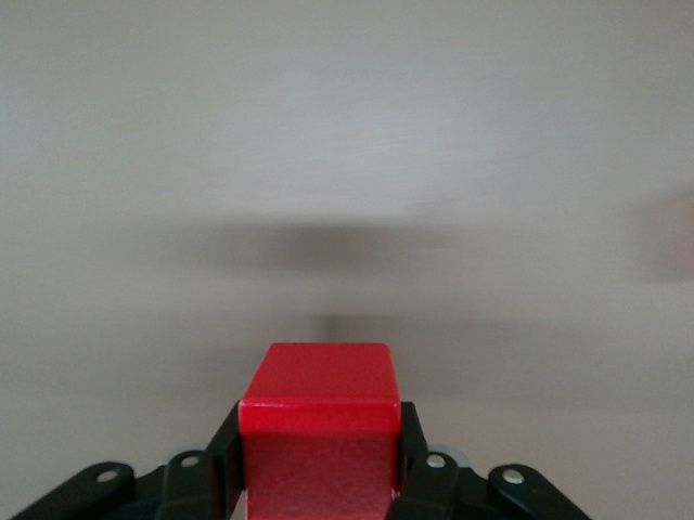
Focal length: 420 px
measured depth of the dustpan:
Not found
farther from lens, the spot at (219,464) or the spot at (627,308):
The spot at (627,308)
greater camera distance (the spot at (557,485), the spot at (31,76)):
The spot at (557,485)
red block pixel:
(319,433)
